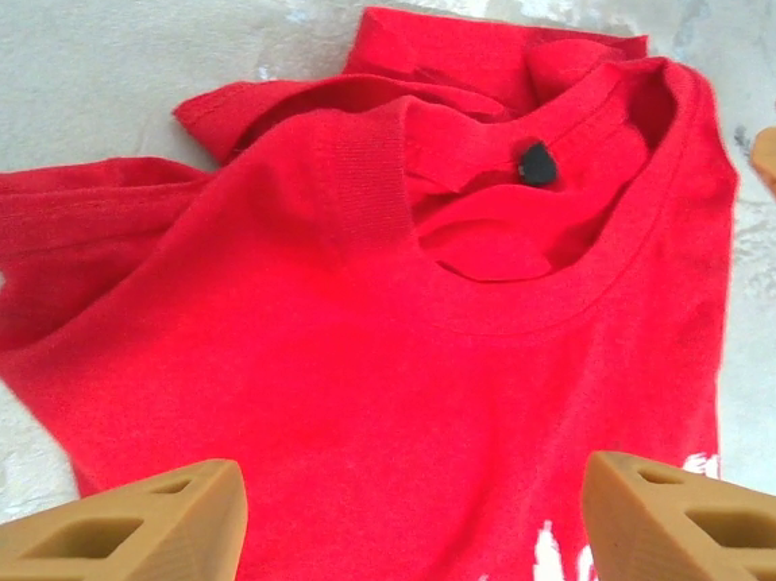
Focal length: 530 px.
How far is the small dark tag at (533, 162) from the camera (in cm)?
20.5
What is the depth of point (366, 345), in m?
0.169
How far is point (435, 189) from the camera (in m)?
0.182
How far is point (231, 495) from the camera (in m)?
0.089
